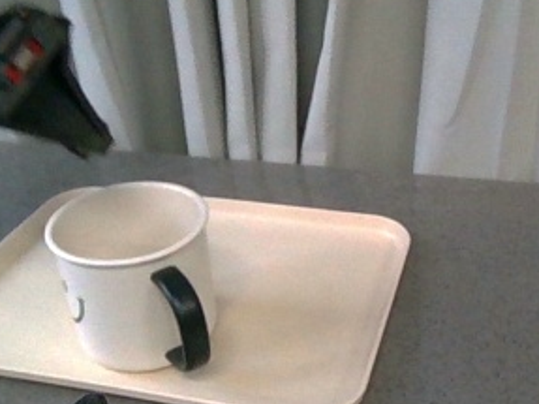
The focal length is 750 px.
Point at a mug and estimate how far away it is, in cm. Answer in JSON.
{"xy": [162, 326], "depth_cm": 44.6}
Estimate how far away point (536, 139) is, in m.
0.65
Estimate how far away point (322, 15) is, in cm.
63.2
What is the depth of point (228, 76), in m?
0.68
